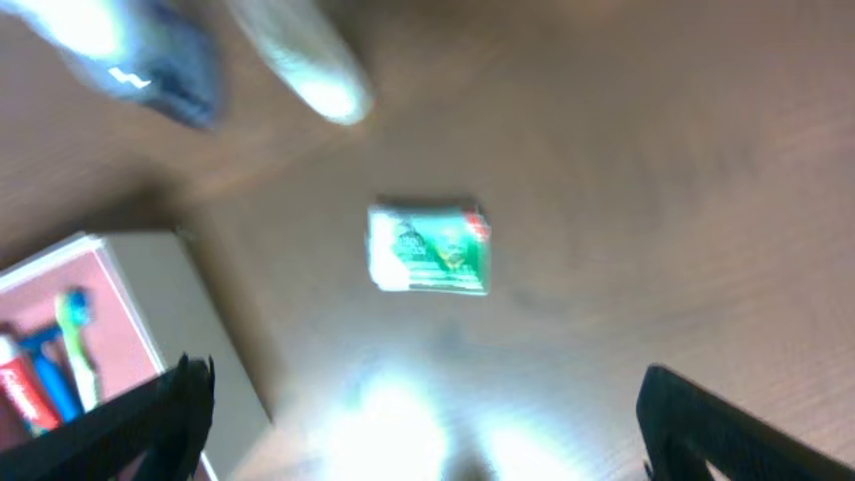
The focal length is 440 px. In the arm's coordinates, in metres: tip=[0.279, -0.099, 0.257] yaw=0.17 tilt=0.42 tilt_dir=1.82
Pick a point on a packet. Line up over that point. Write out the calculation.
Packet: at (428, 250)
Going straight down, the gripper lands at: (436, 282)
Gap right in the image ≈ -0.006 m
Gap up in the image ≈ 0.024 m
Image right, in the arm's axes = (cos(yaw), sin(yaw)) = (cos(0.17), sin(0.17)) = (0.986, 0.169)
Image up, in the arm's axes = (-sin(yaw), cos(yaw)) = (-0.169, 0.986)
Move = gap right · image right + gap up · image up = -0.006 · (0.986, 0.169) + 0.024 · (-0.169, 0.986) = (-0.010, 0.023) m
Goal = tip + move = (0.279, -0.099) + (-0.010, 0.023) = (0.269, -0.076) m
Distance to move = √((-0.010)² + 0.023²) = 0.025 m
Lined up already (within 0.02 m)? 0.025 ≥ 0.02, so no
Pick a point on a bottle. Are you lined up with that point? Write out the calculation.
Bottle: at (147, 54)
Going straight down, the gripper lands at: (436, 282)
Gap right in the image ≈ -0.190 m
Gap up in the image ≈ 0.153 m
Image right, in the arm's axes = (cos(yaw), sin(yaw)) = (cos(0.17), sin(0.17)) = (0.986, 0.169)
Image up, in the arm's axes = (-sin(yaw), cos(yaw)) = (-0.169, 0.986)
Move = gap right · image right + gap up · image up = -0.190 · (0.986, 0.169) + 0.153 · (-0.169, 0.986) = (-0.213, 0.119) m
Goal = tip + move = (0.279, -0.099) + (-0.213, 0.119) = (0.066, 0.020) m
Distance to move = √((-0.213)² + 0.119²) = 0.244 m
Lined up (within 0.02 m)? 0.244 ≥ 0.02, so no
